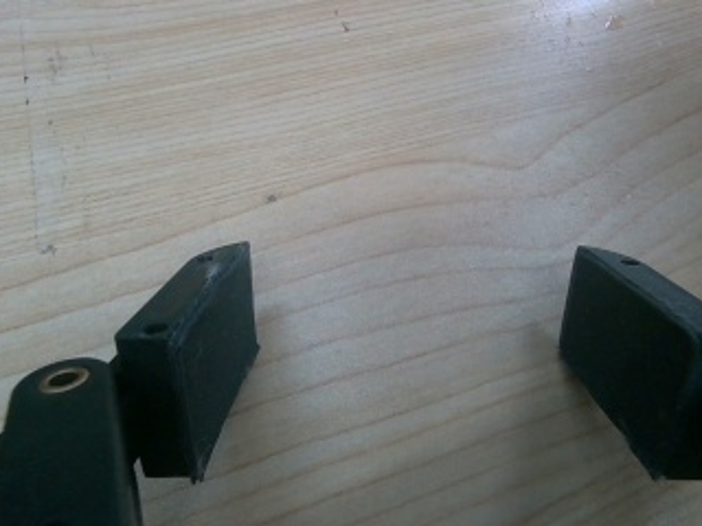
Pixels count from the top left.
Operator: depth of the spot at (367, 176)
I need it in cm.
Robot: 13.2cm
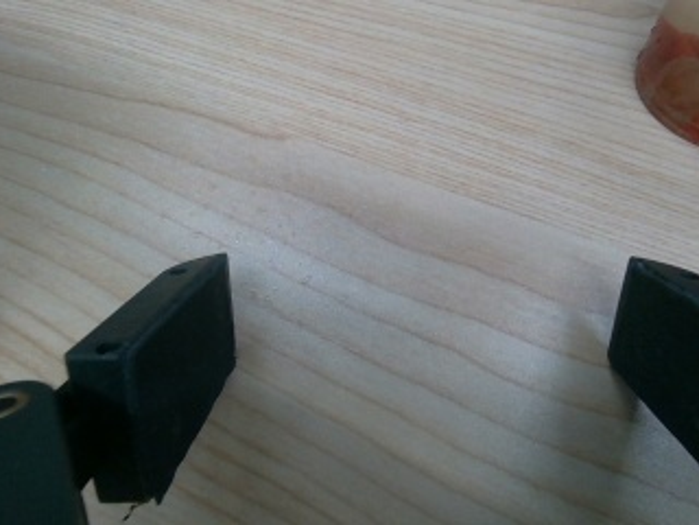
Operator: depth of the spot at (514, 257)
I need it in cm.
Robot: 11.3cm
